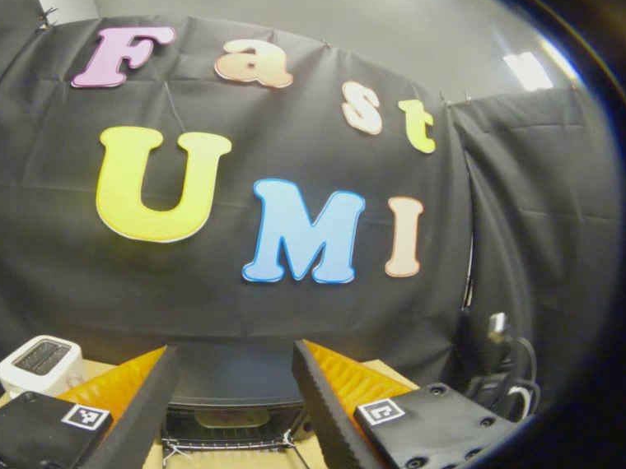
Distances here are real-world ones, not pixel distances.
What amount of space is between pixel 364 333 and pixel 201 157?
838mm

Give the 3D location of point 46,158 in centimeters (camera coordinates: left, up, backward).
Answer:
(68.0, 24.4, -39.8)

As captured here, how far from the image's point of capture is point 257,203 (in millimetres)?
710

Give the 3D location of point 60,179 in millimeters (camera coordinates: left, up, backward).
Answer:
(629, 168, -428)

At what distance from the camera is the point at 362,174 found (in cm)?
86.6

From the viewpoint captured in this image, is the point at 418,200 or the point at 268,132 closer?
the point at 268,132

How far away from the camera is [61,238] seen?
0.434 meters

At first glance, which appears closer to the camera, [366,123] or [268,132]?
[268,132]

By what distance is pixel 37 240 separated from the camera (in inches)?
15.44

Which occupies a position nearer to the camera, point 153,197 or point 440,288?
point 153,197

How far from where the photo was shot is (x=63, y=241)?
1.437 feet

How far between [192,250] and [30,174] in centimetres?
53.7

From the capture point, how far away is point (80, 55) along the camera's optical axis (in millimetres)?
398

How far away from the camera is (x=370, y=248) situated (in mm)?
884

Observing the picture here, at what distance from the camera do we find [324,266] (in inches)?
31.47

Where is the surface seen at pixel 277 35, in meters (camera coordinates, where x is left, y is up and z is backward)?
(0.044, 0.824, -0.708)

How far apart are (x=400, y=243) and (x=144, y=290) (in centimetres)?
85.4

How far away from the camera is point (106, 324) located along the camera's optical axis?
498 mm

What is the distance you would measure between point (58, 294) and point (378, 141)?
116.0 centimetres

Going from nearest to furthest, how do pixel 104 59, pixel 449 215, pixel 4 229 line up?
pixel 4 229 → pixel 104 59 → pixel 449 215

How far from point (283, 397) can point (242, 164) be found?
2.117 feet

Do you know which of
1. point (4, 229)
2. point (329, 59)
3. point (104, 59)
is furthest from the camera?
point (329, 59)

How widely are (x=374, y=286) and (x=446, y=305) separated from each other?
50.3 centimetres
